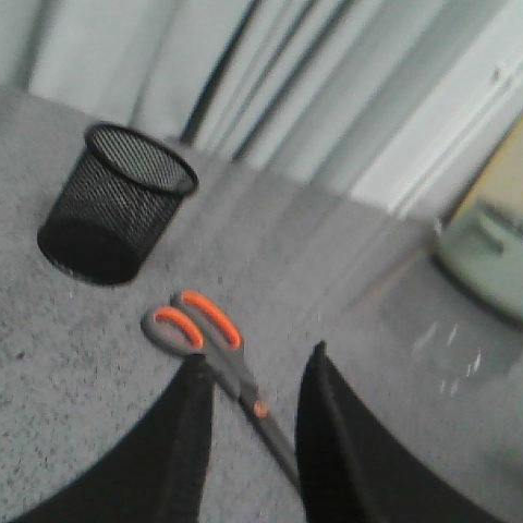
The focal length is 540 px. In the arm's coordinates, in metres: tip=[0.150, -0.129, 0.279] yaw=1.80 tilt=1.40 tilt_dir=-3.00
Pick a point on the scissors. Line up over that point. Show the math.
Scissors: at (192, 326)
Where the gripper would land: below the picture
Offset right in the picture: about 0.042 m
Offset up in the picture: about 0.232 m
Picture right, in the arm's axes = (cos(yaw), sin(yaw)) = (cos(1.80), sin(1.80)) = (-0.227, 0.974)
Picture up, in the arm's axes = (-sin(yaw), cos(yaw)) = (-0.974, -0.227)
Move = offset right * picture right + offset up * picture up = 0.042 * (-0.227, 0.974) + 0.232 * (-0.974, -0.227) = (-0.236, -0.012) m
Target = tip + move = (0.150, -0.129) + (-0.236, -0.012) = (-0.086, -0.141) m
Distance to move = sqrt((-0.236)^2 + (-0.012)^2) = 0.236 m
Already lined up (within 0.02 m)? 0.236 >= 0.02, so no
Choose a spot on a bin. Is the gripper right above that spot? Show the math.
Bin: at (111, 208)
Where the gripper would land: below the picture
Offset right in the picture: about -0.047 m
Offset up in the picture: about 0.252 m
Picture right, in the arm's axes = (cos(yaw), sin(yaw)) = (cos(1.80), sin(1.80)) = (-0.227, 0.974)
Picture up, in the arm's axes = (-sin(yaw), cos(yaw)) = (-0.974, -0.227)
Move = offset right * picture right + offset up * picture up = -0.047 * (-0.227, 0.974) + 0.252 * (-0.974, -0.227) = (-0.235, -0.103) m
Target = tip + move = (0.150, -0.129) + (-0.235, -0.103) = (-0.085, -0.232) m
Distance to move = sqrt((-0.235)^2 + (-0.103)^2) = 0.257 m
Lined up (within 0.02 m)? 0.257 >= 0.02, so no
